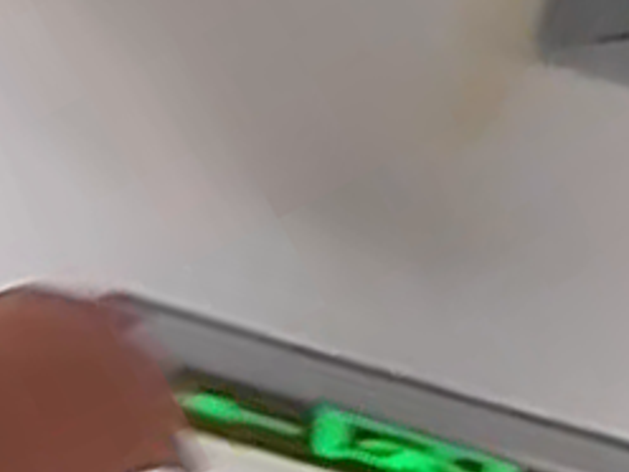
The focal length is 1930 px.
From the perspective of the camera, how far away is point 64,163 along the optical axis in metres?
0.84

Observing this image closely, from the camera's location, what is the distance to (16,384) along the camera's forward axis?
675 millimetres

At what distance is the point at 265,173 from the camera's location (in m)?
0.84

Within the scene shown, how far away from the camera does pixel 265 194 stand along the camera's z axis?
846mm

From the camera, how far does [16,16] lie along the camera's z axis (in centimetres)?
78.7

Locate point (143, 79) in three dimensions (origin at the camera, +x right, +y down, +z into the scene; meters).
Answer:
(-0.072, -0.065, 0.813)

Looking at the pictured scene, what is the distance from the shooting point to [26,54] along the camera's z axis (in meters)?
0.80

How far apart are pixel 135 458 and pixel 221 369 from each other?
0.26m

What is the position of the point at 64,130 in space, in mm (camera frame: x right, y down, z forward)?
(-107, -45, 829)

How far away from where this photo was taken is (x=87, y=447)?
0.70 m

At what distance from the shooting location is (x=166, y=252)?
87.0 cm

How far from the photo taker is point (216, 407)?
1.05 metres

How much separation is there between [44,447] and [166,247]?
197 mm

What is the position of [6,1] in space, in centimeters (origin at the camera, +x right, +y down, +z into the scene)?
(-12.5, -9.5, 78.2)
